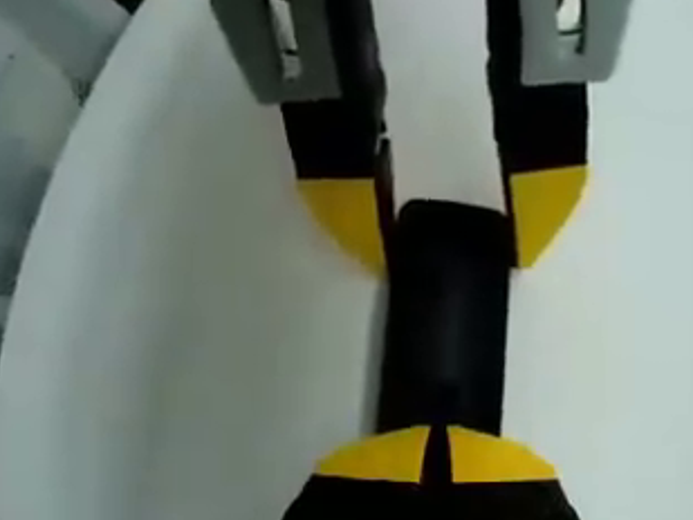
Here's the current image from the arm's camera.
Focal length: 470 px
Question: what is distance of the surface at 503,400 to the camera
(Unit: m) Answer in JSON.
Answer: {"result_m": 0.143}

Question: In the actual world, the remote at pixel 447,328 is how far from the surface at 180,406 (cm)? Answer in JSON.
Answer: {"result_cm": 10.3}

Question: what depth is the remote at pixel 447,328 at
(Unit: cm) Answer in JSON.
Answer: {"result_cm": 13.5}

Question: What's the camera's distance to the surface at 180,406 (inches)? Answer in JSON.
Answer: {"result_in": 6.5}

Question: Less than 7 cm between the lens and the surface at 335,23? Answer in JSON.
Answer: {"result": false}

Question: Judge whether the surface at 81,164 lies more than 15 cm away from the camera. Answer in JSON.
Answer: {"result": true}

